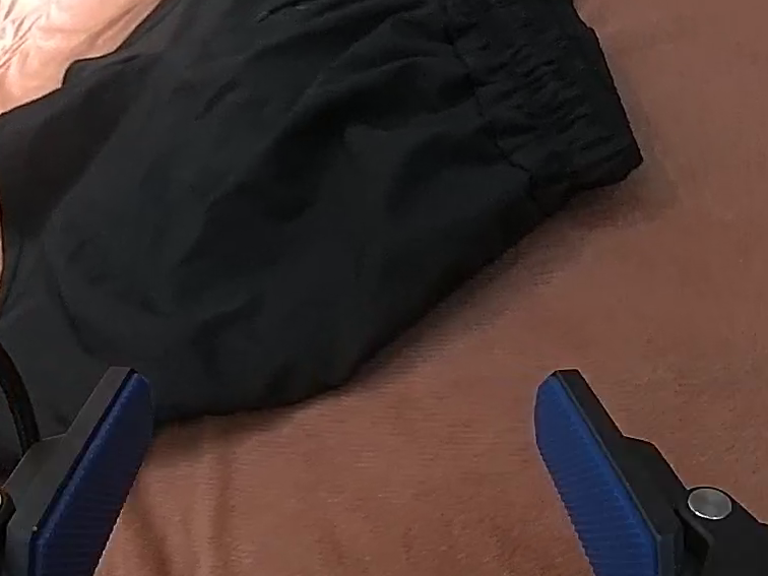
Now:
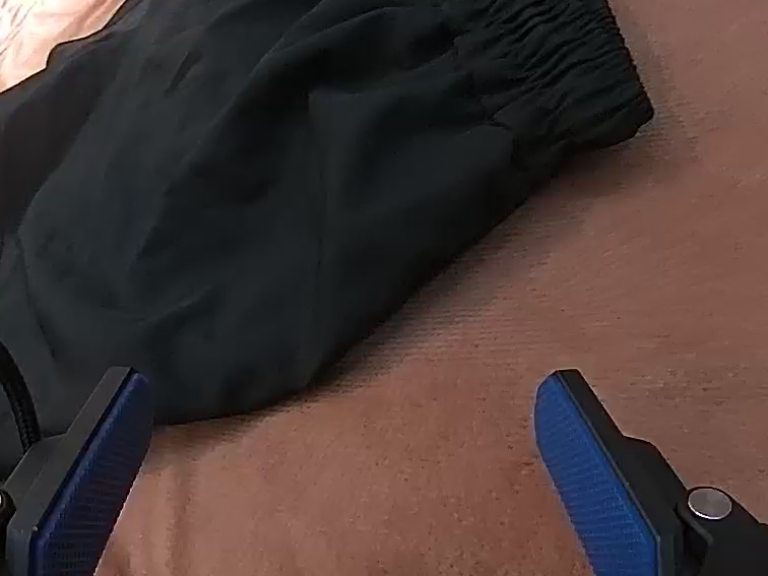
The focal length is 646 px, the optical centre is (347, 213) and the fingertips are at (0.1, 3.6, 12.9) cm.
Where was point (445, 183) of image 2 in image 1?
[470, 211]
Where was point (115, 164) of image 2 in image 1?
[147, 178]
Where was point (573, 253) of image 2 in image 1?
[574, 273]
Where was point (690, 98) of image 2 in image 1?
[673, 147]
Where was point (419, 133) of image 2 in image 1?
[446, 167]
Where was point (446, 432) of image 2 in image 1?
[466, 421]
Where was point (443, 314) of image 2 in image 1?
[464, 321]
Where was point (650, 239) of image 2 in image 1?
[638, 263]
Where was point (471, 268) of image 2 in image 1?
[489, 283]
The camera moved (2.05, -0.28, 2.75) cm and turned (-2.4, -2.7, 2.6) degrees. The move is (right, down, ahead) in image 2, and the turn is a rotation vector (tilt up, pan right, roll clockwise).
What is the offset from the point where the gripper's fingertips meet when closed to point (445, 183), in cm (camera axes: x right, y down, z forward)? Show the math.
In image 1: (470, 211)
Lens distortion: small
Corrected for the turn = (470, 211) rotated by (2.4, 2.7, -2.6) degrees = (501, 177)
Disparity in x = 501 - 445 = 56 px
Pixels from centre = 501 - 347 = 154 px
Depth = (focal length * move right - pixels from centre * move ahead) / disparity = (646 * 2.05 - 154 * 2.75) / 56 = (1324.3 - 423.5) / 56 = 900.8 / 56 = 16.1 cm
Right of the camera = (x - centre x) * depth / focal length = (445 - 347) * 16.1 / 646 = 2.4 cm
Down from the camera = (y - centre y) * depth / focal length = (183 - 213) * 16.1 / 646 = -0.7 cm
From the fingertips = (right, down, depth) - fingertips = (2.4, -0.7, 16.1) - (0.1, 3.6, 12.9) = (2.3, -4.3, 3.2) cm
Would closing now pinch that exact spot? no
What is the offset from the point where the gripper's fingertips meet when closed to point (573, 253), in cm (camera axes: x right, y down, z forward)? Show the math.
In image 1: (574, 273)
Lens distortion: small
Corrected for the turn = (574, 273) rotated by (2.4, 2.7, -2.6) degrees = (610, 235)
Disparity in x = 610 - 573 = 37 px
Pixels from centre = 610 - 347 = 263 px
Depth = (focal length * move right - pixels from centre * move ahead) / disparity = (646 * 2.05 - 263 * 2.75) / 37 = (1324.3 - 723.25) / 37 = 601.05 / 37 = 16.2 cm
Right of the camera ≈ 5.9 cm
Down from the camera ≈ 1.1 cm
From the fingertips = (right, down, depth) - fingertips = (5.9, 1.1, 16.2) - (0.1, 3.6, 12.9) = (5.8, -2.5, 3.3) cm
Would closing now pinch that exact spot? no
